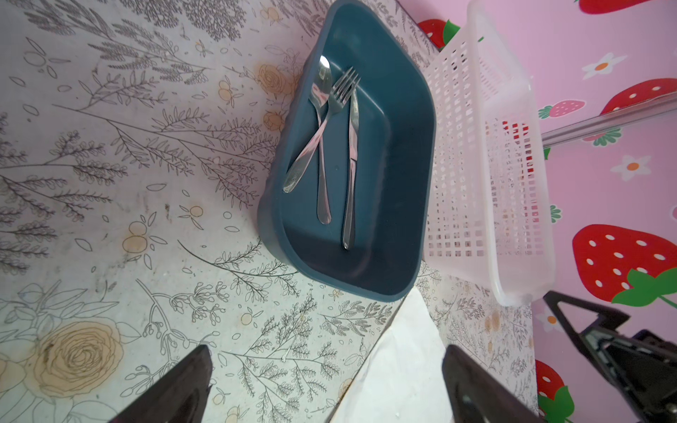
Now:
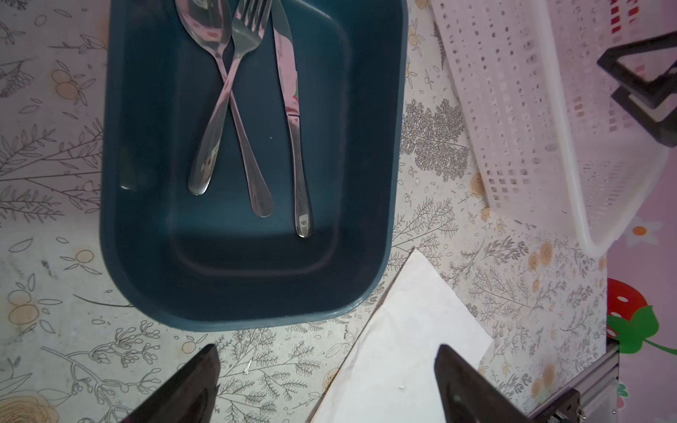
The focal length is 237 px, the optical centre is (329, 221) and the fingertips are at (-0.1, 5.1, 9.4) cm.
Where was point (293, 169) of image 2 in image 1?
[347, 197]
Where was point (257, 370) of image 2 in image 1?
[292, 360]
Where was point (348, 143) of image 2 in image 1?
[382, 191]
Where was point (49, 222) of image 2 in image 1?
[182, 176]
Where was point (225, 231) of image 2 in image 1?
[297, 226]
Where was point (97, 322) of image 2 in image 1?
[186, 270]
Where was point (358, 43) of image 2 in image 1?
[396, 131]
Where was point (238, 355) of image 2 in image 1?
[280, 340]
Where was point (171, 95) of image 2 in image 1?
[289, 123]
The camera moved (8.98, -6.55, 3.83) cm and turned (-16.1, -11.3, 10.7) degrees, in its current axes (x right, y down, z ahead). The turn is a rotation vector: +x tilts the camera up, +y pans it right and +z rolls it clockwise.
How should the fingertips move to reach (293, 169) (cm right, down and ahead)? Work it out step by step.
In image 1: (347, 197)
Lens distortion: small
With the camera's turn undone = (347, 197) rotated by (16.1, 11.3, -10.7) degrees = (387, 116)
Disparity in x = 387 − 293 = 94 px
Pixels from centre = 387 − 329 = 58 px
Depth = (focal length × move right − pixels from centre × move ahead) ÷ disparity = (237 × 8.98 − 58 × 3.83) ÷ 94 = (2128.26 − 222.14) ÷ 94 = 1906.12 ÷ 94 = 20.3 cm
Right of the camera ≈ -3.1 cm
Down from the camera ≈ -4.1 cm
From the fingertips = (right, down, depth) − fingertips = (-3.1, -4.1, 20.3) − (-0.1, 5.1, 9.4) = (-3.0, -9.2, 10.9) cm
If I closed now, would that point be between the fingertips? no
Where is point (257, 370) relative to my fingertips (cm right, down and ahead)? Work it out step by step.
In image 1: (292, 360)
Lens distortion: small
With the camera's turn undone = (292, 360) rotated by (16.1, 11.3, -10.7) degrees = (358, 281)
Disparity in x = 358 − 257 = 101 px
Pixels from centre = 358 − 329 = 29 px
Depth = (focal length × move right − pixels from centre × move ahead) ÷ disparity = (237 × 8.98 − 29 × 3.83) ÷ 101 = (2128.26 − 111.07) ÷ 101 = 2017.19 ÷ 101 = 20.0 cm
Right of the camera ≈ -6.0 cm
Down from the camera ≈ 11.8 cm
From the fingertips = (right, down, depth) − fingertips = (-6.0, 11.8, 20.0) − (-0.1, 5.1, 9.4) = (-5.9, 6.7, 10.6) cm
If I closed now, would that point be between the fingertips? no
